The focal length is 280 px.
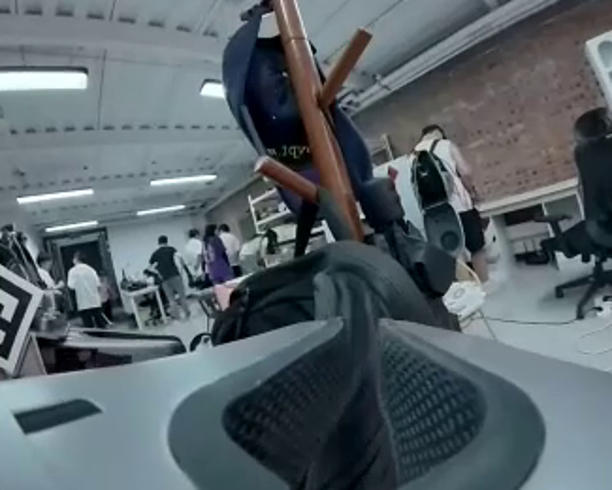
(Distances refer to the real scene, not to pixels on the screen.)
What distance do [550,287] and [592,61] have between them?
2136 mm

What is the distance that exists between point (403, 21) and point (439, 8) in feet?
1.341

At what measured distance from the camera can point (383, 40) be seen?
256.1 centimetres

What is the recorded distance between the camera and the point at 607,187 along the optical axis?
996 mm

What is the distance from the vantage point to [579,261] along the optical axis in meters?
1.719

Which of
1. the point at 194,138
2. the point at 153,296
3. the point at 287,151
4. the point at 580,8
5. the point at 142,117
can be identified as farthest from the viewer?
the point at 153,296

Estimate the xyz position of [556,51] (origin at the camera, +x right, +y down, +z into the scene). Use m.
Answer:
(2.398, -1.806, 1.665)

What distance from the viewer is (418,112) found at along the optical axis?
3030 millimetres

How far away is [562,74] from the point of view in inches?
67.12

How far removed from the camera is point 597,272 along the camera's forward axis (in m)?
1.281

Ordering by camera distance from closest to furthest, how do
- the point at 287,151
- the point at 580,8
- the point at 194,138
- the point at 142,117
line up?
the point at 287,151, the point at 580,8, the point at 142,117, the point at 194,138

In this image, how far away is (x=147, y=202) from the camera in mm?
5481

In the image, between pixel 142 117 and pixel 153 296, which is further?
pixel 153 296

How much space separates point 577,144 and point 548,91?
5.139 ft

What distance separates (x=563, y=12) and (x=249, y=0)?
3.049 meters

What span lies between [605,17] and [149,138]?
554.6 centimetres

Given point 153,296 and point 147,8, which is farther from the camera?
point 153,296

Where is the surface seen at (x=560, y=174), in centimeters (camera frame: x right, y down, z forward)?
(243.1, -58.7, 200.5)

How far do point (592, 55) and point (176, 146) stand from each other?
214.14 inches

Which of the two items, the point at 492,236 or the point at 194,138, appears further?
the point at 194,138

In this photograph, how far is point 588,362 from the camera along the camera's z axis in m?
0.950

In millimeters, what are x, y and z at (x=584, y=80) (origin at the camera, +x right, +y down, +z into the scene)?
(2576, -1448, 1561)

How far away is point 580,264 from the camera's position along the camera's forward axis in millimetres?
1714
